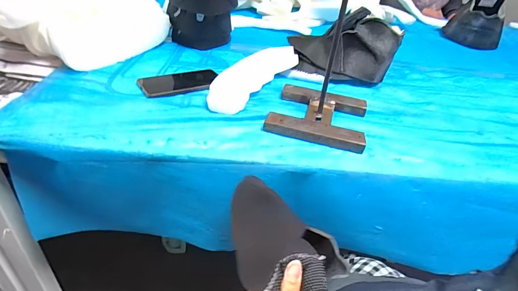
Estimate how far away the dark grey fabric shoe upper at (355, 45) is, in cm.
69.7
